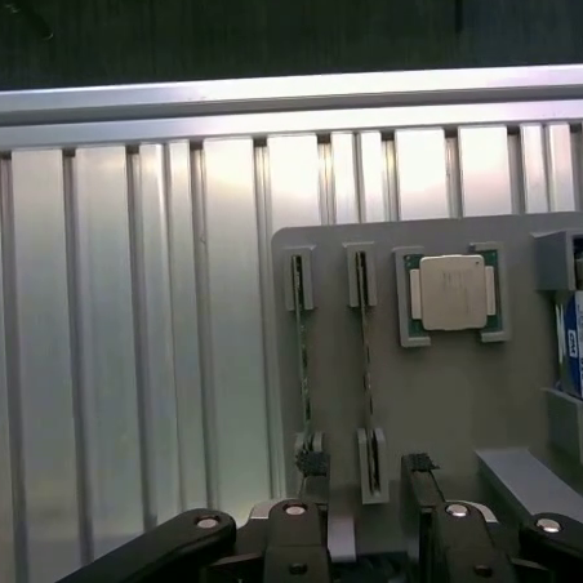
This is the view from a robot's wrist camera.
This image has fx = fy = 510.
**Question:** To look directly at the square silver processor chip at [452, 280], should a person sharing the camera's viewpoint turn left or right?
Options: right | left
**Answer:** right

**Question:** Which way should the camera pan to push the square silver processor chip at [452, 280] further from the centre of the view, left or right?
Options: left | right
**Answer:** left

